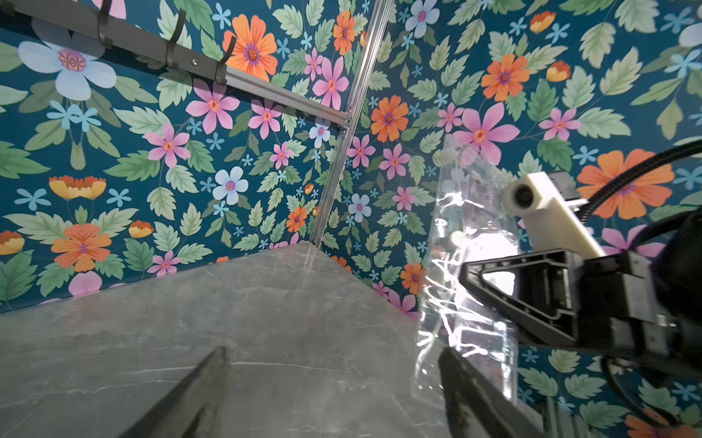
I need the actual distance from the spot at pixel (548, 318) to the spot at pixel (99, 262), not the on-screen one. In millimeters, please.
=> approximately 635 millimetres
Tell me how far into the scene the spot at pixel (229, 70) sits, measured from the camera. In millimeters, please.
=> approximately 440 millimetres
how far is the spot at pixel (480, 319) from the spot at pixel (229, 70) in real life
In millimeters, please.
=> approximately 511 millimetres
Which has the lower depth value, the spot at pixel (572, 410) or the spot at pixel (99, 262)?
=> the spot at pixel (99, 262)
